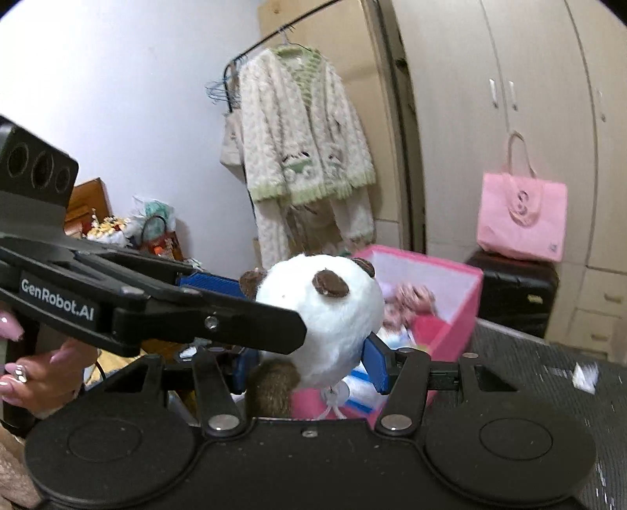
When the spot at (463,474) and the spot at (347,332) are compared by distance to the camera, the closer is the spot at (463,474).
Comparing the spot at (209,119) and the spot at (446,247), the smaller distance from the camera belongs to the spot at (446,247).
From where the picture was taken, the spot at (339,71) is about 113.1 centimetres away.
From the camera's viewpoint, the closer of the spot at (369,53) and the spot at (310,322) is the spot at (310,322).
The segment joining the spot at (369,53) and the spot at (339,71) has a length of 18.3 centimetres.
